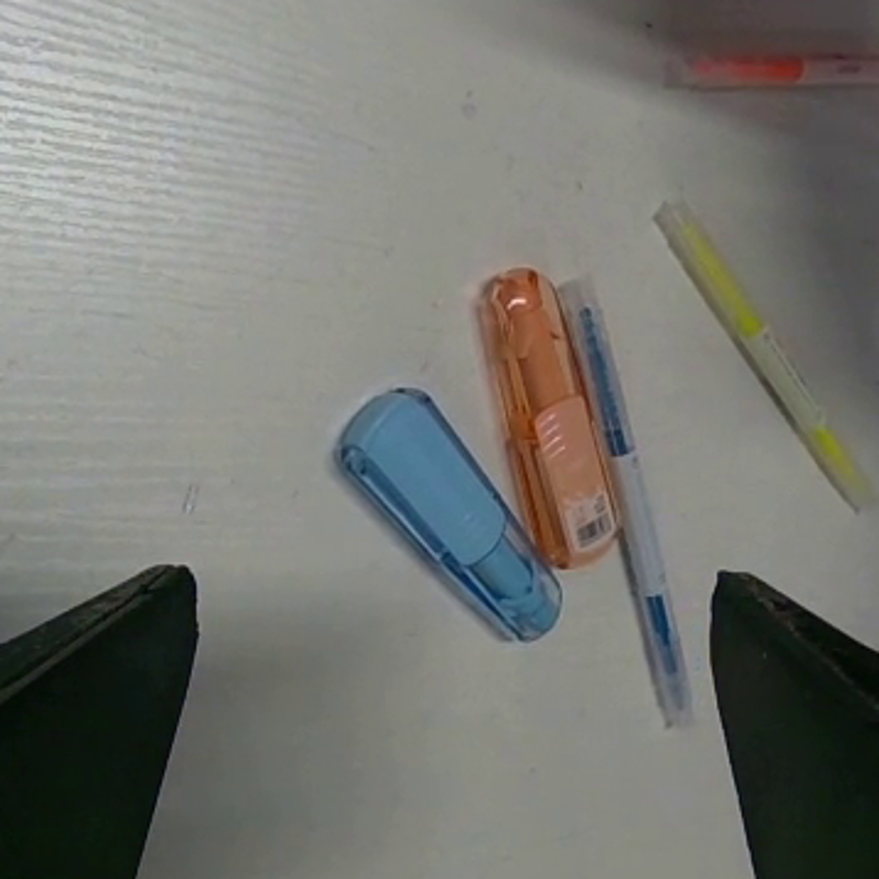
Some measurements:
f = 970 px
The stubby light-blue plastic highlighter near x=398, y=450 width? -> Approx. 1.0 inches
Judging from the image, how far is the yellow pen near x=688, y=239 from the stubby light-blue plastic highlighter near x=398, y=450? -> Approx. 4.8 inches
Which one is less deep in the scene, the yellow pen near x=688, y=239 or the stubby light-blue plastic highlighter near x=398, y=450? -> The stubby light-blue plastic highlighter
